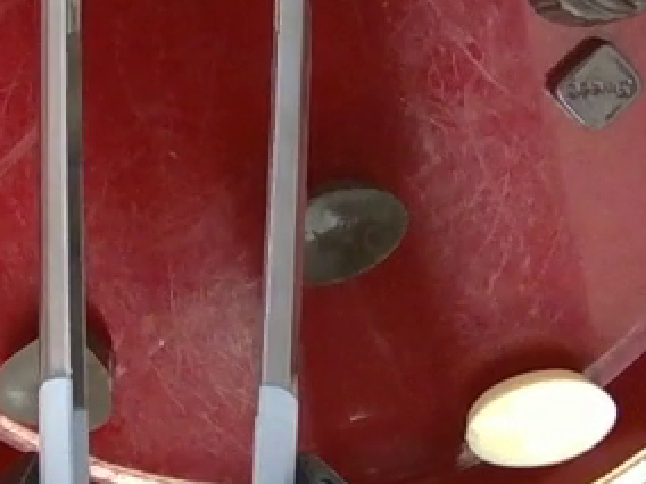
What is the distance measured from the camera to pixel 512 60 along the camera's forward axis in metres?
0.267

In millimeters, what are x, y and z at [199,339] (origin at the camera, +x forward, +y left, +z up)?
(285, 37, -29)

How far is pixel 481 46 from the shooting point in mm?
266

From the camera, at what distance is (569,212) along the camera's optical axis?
28.1 centimetres

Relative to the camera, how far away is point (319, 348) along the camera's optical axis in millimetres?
288

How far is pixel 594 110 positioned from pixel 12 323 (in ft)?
0.552

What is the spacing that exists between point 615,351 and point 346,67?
113mm

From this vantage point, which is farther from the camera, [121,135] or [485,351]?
[485,351]

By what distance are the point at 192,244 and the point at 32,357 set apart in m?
0.055

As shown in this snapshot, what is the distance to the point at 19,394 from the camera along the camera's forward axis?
264 millimetres

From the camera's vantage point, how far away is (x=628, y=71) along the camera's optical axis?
262 millimetres

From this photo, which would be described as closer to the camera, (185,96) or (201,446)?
(185,96)

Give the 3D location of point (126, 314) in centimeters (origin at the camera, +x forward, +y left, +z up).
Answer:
(28.1, 5.7, -2.1)

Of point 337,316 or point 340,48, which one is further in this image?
point 337,316

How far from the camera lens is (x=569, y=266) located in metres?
0.286

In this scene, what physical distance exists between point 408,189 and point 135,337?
0.088m

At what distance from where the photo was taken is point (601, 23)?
26.6cm

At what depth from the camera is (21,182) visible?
26.8cm

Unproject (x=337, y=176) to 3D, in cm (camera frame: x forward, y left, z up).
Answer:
(27.4, -0.3, 1.7)

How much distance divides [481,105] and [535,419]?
0.285 feet
